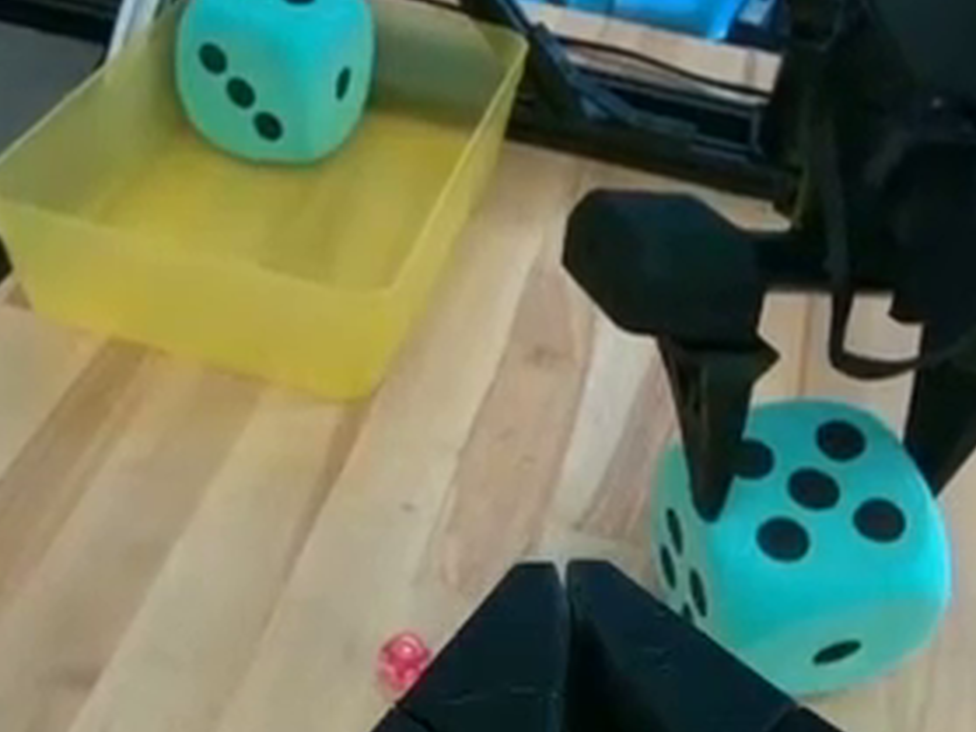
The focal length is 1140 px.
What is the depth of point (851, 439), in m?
0.40
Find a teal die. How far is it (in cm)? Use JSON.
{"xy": [278, 22], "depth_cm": 56.9}
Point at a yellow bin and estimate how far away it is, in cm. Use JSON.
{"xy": [292, 281], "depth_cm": 45.3}
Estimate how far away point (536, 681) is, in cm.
7.9
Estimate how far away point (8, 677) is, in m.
0.39
